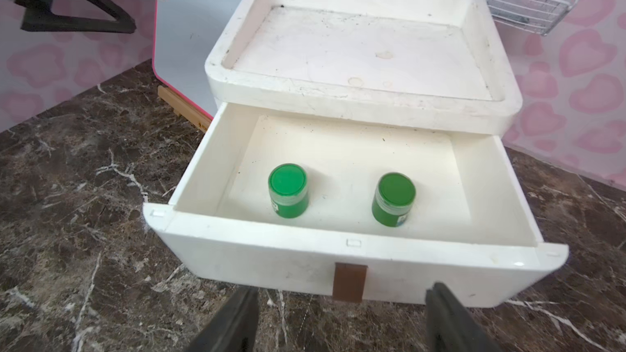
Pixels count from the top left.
Question: Could a parallel gripper set to 5 centimetres close around the green paint can seen at (287,181)? Reply YES or NO.
Answer: YES

Question: Where along the depth axis is the drawer seen at (222,203), counting from the camera?
Answer: Looks like 24.3 centimetres.

Question: I'd like the real length of the green paint can seen at (287,181), please.
Answer: Roughly 4.4 centimetres at its longest.

